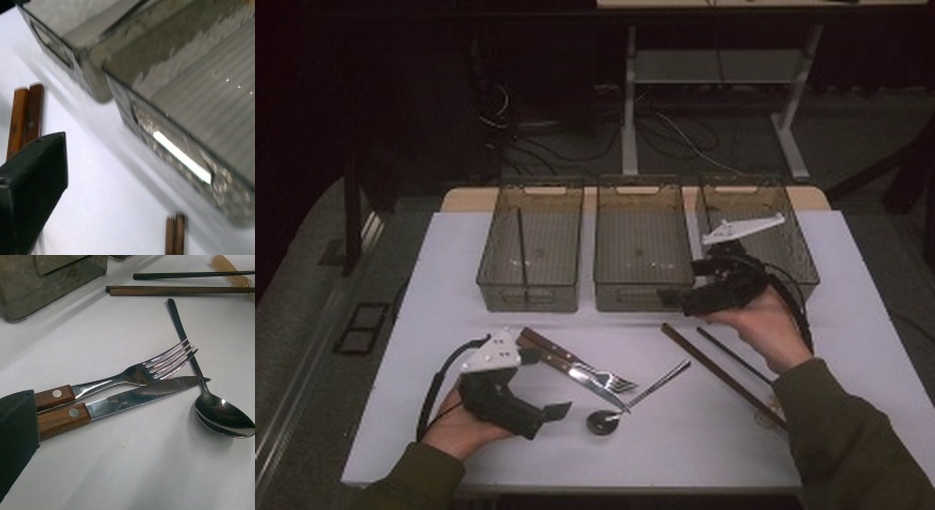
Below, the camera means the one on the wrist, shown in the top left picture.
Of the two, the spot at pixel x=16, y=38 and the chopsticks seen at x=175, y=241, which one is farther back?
The spot at pixel x=16, y=38

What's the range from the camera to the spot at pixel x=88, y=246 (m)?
0.203 metres

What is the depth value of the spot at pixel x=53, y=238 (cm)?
21.2 centimetres

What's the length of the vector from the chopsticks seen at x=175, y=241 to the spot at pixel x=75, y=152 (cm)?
12.5 centimetres

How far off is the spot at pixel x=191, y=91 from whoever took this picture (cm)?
26.6 centimetres

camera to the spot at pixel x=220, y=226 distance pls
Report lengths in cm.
18.9 centimetres

